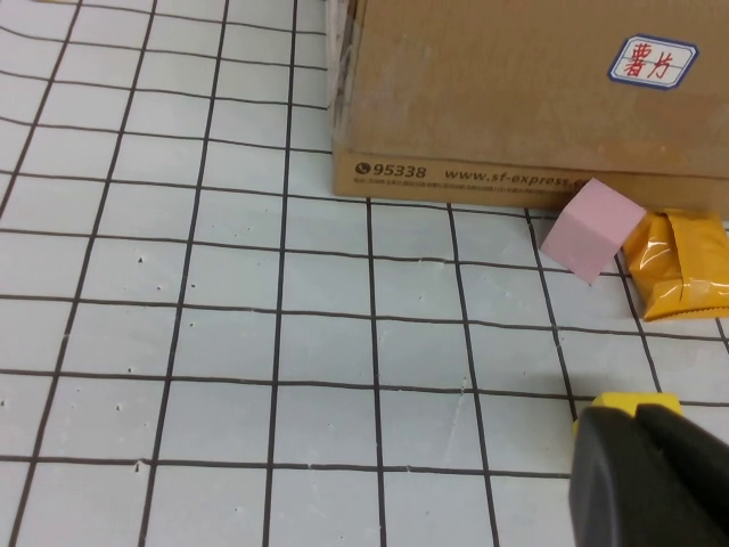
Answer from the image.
Q1. For the spot at [506, 198] and the spot at [560, 106], which is farther from the camera? Answer in JSON.
A1. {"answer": "spot at [506, 198]"}

Q2. whether the spot at [612, 456] is farther from the viewer than the spot at [385, 464]
Answer in JSON.
A2. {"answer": false}

Q3. what depth is the spot at [240, 158] at
(in inches) Round it. Answer in JSON.
A3. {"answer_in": 16}

Q4. How far is the spot at [590, 88] from where the picture was taken, in inches? Round it. Answer in JSON.
A4. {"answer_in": 13}

